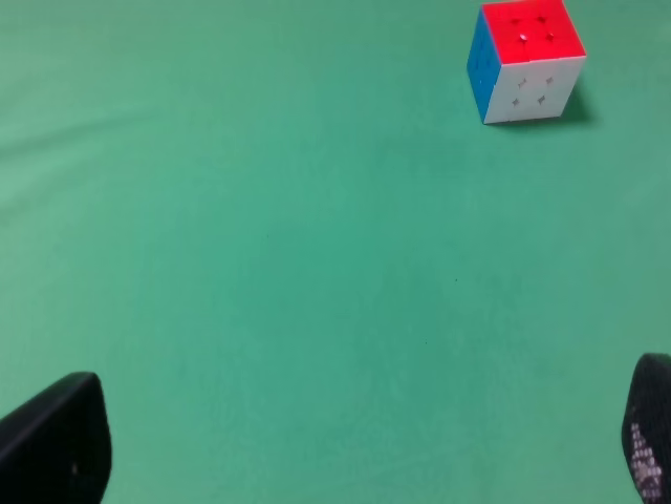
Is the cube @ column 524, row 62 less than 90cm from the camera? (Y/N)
Y

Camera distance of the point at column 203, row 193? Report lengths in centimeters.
43.2cm

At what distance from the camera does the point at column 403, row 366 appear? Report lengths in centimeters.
36.2cm

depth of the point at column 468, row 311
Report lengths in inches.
14.9in

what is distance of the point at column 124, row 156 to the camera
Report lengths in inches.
17.8in

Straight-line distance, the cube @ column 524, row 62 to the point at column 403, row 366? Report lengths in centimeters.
20.4cm

